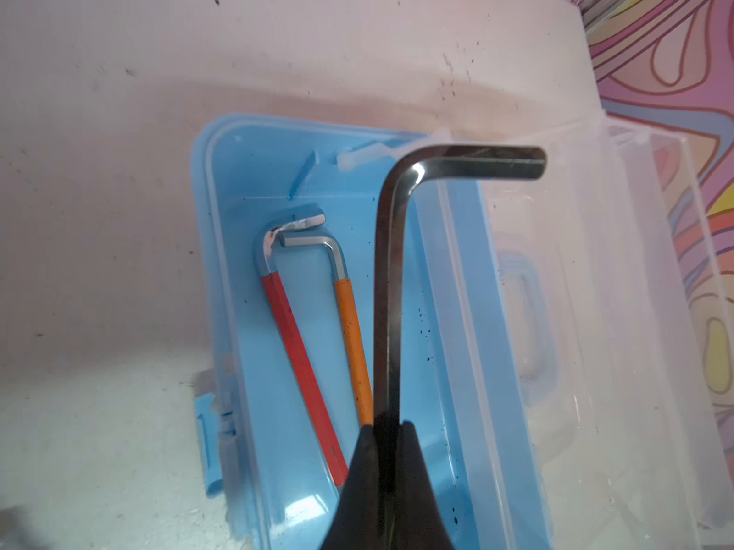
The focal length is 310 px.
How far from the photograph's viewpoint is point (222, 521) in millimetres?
169

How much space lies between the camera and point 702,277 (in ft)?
1.336

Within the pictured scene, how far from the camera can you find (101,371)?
156mm

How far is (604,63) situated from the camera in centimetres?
48.9

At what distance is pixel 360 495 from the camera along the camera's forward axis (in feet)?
0.221

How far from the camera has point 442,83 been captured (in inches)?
11.48

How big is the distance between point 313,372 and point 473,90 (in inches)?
11.81

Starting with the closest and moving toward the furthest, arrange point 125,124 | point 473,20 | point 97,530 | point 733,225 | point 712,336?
1. point 97,530
2. point 125,124
3. point 473,20
4. point 733,225
5. point 712,336

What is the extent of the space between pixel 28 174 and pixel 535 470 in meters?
0.302

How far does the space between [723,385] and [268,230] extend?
0.604 metres

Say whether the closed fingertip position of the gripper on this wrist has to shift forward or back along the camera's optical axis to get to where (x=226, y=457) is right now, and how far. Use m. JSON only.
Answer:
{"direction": "forward", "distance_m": 0.018}

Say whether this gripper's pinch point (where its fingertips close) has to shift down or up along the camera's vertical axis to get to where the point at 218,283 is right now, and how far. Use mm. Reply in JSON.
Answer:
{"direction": "up", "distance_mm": 47}

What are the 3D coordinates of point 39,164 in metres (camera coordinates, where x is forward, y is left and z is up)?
(0.156, 0.160, 0.051)

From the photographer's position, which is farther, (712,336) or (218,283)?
(712,336)

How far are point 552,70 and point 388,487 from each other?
1.609ft

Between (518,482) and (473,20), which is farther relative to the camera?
(473,20)

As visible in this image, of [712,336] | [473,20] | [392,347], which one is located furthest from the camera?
[712,336]

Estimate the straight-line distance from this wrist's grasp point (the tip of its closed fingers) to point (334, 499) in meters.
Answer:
0.129

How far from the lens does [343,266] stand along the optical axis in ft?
0.686

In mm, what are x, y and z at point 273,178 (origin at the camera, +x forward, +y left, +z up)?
(179, 54, 52)

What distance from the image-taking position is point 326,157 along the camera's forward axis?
166mm

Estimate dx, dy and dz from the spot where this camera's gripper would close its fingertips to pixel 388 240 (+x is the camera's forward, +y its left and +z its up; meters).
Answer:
(-0.010, -0.003, 0.058)

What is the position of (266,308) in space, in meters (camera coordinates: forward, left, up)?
(0.190, 0.061, -0.019)

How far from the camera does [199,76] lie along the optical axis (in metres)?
0.194

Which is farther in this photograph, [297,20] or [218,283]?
[297,20]

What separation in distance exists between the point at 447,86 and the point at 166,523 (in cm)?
36.5

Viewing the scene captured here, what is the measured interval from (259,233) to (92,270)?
81mm
